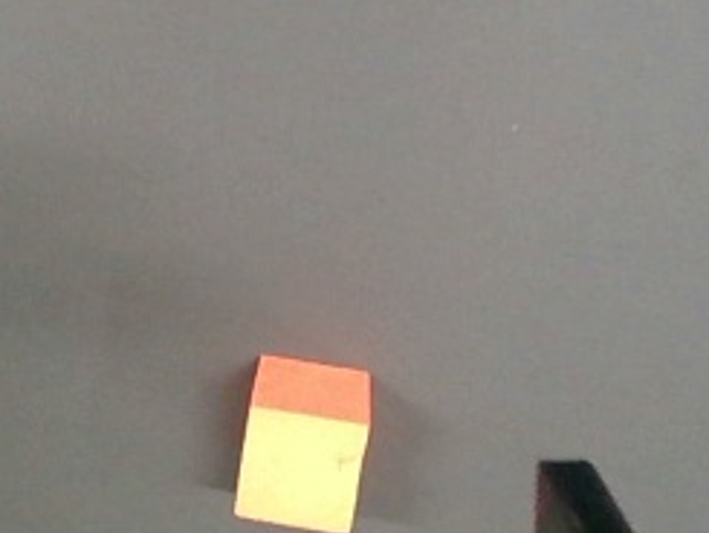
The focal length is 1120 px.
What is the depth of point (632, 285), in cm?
58.9
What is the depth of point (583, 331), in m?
0.60
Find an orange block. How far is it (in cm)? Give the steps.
Location: (313, 406)
Endpoints: (292, 526), (318, 366)
Size in pixels = √((318 - 292)² + (526 - 366)²) = 162 px
True size ≈ 8.2 cm
Depth = focal length · true size / size in pixels = 1120 · 8.2 / 162 = 56.7 cm
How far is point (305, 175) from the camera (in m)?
0.59
